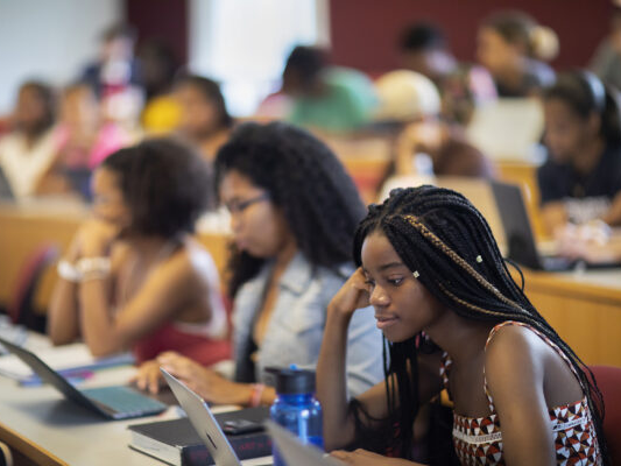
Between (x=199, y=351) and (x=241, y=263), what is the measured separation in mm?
437

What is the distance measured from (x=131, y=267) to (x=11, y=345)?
0.83m

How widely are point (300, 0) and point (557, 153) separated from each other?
7.29 m

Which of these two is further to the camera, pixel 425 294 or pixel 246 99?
pixel 246 99

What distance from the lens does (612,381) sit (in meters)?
1.52

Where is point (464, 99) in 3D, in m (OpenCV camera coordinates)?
(0.86, -0.75, 5.08)

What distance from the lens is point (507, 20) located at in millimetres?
5552

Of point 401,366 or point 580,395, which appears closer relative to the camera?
point 580,395

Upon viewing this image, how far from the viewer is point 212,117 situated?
437cm

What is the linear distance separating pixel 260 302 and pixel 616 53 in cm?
443

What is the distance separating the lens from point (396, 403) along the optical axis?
5.42ft

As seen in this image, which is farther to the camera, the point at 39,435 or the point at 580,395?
the point at 39,435

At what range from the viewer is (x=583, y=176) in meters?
3.09

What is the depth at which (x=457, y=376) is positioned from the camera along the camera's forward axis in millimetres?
1480

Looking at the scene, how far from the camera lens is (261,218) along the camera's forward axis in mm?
2083

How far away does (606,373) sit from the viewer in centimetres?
154

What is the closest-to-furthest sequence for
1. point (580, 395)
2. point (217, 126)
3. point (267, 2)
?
point (580, 395), point (217, 126), point (267, 2)

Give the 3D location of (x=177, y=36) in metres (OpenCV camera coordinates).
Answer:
(-1.60, -2.36, 10.86)

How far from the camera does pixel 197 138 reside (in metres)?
4.41

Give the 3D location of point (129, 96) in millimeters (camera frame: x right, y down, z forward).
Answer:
(-1543, -1170, 7696)

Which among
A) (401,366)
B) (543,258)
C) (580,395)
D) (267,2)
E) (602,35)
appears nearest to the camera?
(580,395)

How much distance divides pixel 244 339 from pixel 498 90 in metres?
3.97

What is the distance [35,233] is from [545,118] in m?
2.80
